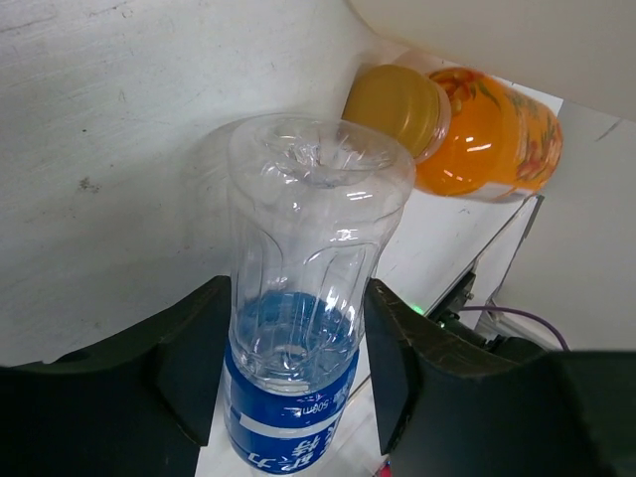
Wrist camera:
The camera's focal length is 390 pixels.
[request] If you stretched a string from the spot at pixel x=509, y=164 straight to the spot at pixel x=173, y=374, how long would it be, in inches? Return JSON.
[reply] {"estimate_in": 6.8}
[request] Would the spot at pixel x=395, y=460 be farther from the viewpoint than the spot at pixel x=619, y=270? Return JSON.
[reply] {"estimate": false}
[request] Tell me which of the spot at pixel x=365, y=71 and the spot at pixel x=173, y=374 sits nearer to the lens. Return JSON.
[reply] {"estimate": "spot at pixel x=173, y=374"}
